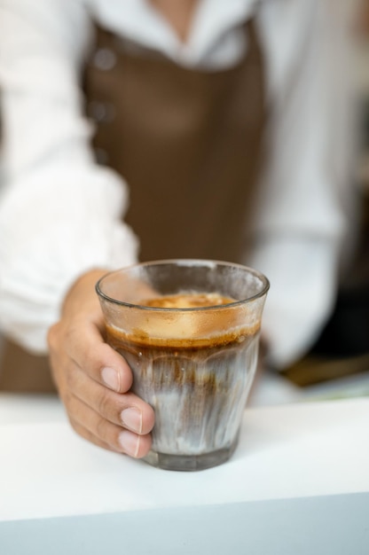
how long is the thing, the glass of coffee
Use centimeters. No need to be exact. Say it as you would aloud.
Answer:
ten centimetres
What's the 3D distance the glass rim at (184, 263) to the glass of coffee at (188, 350)? Use centimeters. No need to be exact. Say it as you would aloud.
Answer:
eight centimetres
Figure out the length of the glass rim. Use centimeters. No need to be exact. Say it as you would aloud.
Answer:
nine centimetres
